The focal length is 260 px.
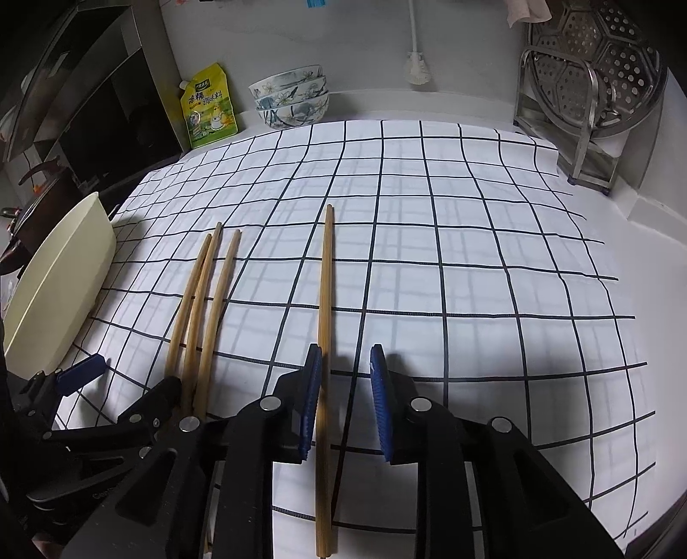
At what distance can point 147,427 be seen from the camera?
87 mm

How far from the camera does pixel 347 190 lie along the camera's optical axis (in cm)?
22.8

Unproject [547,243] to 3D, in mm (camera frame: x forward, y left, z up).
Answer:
(160, -158, 39)

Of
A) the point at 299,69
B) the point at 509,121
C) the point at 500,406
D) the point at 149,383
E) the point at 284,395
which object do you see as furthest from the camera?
the point at 509,121

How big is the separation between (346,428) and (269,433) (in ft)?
0.19

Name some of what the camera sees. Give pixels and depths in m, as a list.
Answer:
- checked cloth (472, 257): 0.163 m
- single chopstick (324, 301): 0.156 m

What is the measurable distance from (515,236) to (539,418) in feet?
0.44

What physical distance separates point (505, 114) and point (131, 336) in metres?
0.61

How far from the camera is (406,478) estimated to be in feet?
0.31

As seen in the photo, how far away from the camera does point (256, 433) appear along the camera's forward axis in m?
0.06

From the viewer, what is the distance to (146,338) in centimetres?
16.0

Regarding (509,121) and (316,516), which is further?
(509,121)

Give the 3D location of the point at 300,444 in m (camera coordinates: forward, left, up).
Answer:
(0.067, 0.013, -0.044)

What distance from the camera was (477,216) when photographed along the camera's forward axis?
0.609 feet

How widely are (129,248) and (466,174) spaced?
399 millimetres

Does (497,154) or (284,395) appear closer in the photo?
(284,395)

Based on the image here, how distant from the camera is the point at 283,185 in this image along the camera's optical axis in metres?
0.25

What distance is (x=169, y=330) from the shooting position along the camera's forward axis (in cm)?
16.1
